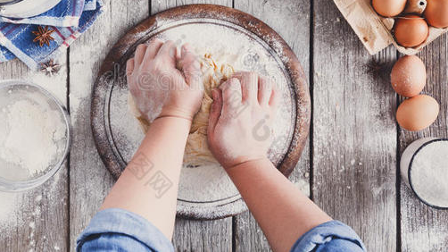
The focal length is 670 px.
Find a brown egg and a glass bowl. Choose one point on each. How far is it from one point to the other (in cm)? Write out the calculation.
Brown egg: at (418, 113), depth ~ 85.0 cm
Glass bowl: at (14, 136), depth ~ 87.9 cm
Offset across the image ~ 52.2 cm
Depth offset = 87.9 - 85.0 = 2.9 cm
Straight-line distance = sqrt(offset across the image**2 + depth offset**2) = sqrt(52.2**2 + 2.9**2) = 52.3 cm
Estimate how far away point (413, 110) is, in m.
0.853
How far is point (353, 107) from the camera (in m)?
0.891
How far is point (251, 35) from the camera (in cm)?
87.8
